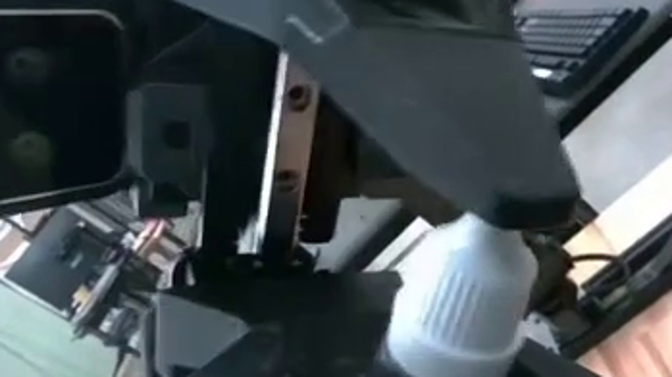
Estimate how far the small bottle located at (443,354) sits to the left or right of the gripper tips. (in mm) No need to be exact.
right 4 millimeters
